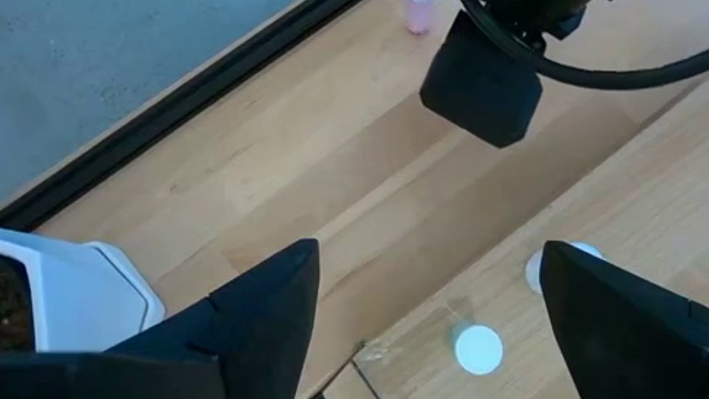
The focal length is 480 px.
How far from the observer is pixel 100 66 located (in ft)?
4.472

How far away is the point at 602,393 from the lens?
8.0 centimetres

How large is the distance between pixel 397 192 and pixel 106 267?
22.6cm

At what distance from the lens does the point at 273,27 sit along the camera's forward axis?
1.344ft

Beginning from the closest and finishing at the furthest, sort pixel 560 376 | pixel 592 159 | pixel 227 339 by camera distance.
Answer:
pixel 227 339, pixel 560 376, pixel 592 159

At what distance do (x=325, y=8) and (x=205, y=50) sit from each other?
1.042 meters

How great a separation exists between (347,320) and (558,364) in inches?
6.22

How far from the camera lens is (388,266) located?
38.4 centimetres

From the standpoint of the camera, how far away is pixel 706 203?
1.075ft

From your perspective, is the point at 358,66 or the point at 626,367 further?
the point at 358,66

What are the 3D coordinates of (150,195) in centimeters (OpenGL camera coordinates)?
(-17.1, 0.3, -41.0)

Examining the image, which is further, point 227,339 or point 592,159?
point 592,159

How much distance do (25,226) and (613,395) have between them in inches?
17.78

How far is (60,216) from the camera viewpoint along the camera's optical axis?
413 millimetres

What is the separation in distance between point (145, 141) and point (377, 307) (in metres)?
0.237

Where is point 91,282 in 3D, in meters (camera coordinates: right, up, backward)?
(-0.166, -0.052, -0.312)

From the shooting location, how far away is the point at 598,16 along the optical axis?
40.7cm

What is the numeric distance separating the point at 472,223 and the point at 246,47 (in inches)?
9.48

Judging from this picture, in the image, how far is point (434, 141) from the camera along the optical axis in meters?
0.399

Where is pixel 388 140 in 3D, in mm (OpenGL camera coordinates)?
(30, 51, -402)

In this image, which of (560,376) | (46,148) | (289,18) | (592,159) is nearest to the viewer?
(560,376)

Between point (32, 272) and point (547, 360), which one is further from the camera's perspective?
point (547, 360)

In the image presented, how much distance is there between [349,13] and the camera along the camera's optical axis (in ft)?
1.398
